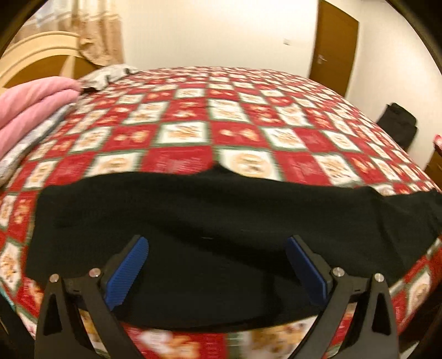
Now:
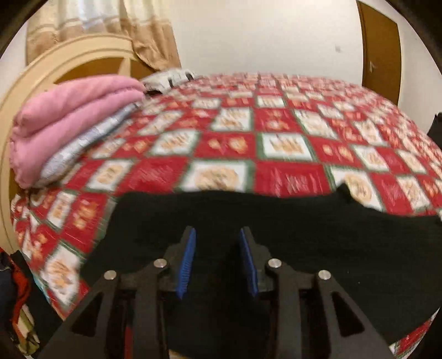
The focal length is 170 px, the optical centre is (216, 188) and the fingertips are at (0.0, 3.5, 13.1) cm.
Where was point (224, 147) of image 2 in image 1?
[127, 139]
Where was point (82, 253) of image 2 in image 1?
[21, 243]
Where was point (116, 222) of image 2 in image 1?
[39, 213]
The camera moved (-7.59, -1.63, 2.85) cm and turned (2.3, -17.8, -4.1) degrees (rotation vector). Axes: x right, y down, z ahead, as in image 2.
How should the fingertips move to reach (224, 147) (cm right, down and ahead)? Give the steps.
Match in image 1: (127, 139)
Lens distortion: too large to triangulate
Depth: about 26.7 cm
Right of the camera: about 1.3 cm
Down from the camera: about -6.6 cm
From the fingertips = (right, down, depth) - fingertips = (1.3, -6.6, 26.7) - (0.0, 3.5, 13.1) = (1.3, -10.1, 13.6) cm
Between the fingers? no
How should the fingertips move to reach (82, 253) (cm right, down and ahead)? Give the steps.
Match in image 1: (21, 243)
Lens distortion: too large to triangulate
Depth: about 15.8 cm
Right of the camera: about -17.5 cm
Down from the camera: about 8.4 cm
From the fingertips = (right, down, depth) - fingertips = (-17.5, 8.4, 15.8) - (0.0, 3.5, 13.1) = (-17.5, 4.9, 2.7) cm
Between the fingers? no
